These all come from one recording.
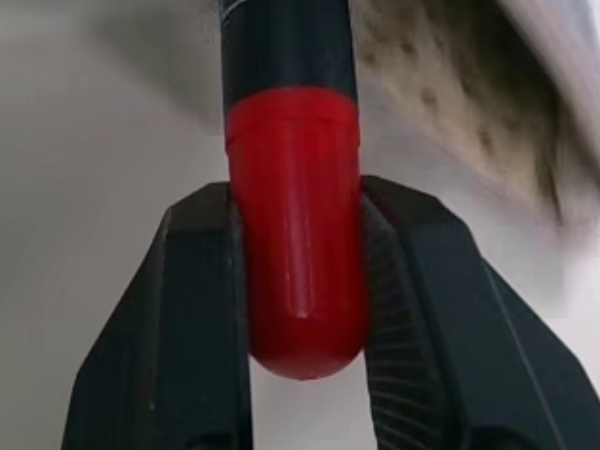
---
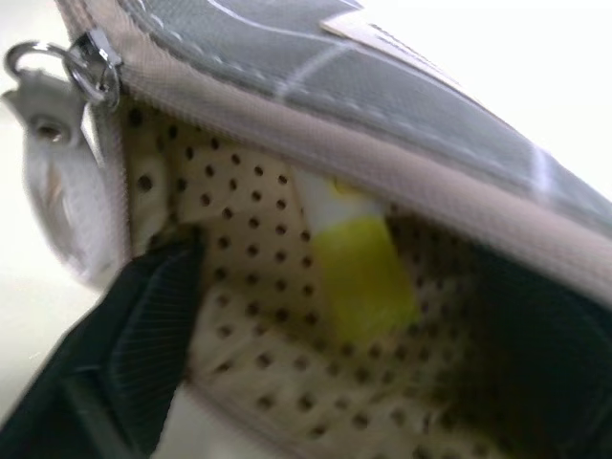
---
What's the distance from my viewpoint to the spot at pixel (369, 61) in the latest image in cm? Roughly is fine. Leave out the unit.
7
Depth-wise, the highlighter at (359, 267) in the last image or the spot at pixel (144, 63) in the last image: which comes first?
spot at pixel (144, 63) in the last image
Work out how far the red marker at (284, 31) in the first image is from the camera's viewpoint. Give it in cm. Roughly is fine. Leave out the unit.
10
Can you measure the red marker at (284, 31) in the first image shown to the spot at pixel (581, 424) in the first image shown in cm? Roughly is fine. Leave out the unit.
6
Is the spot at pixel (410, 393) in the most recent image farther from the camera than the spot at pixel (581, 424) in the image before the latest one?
yes
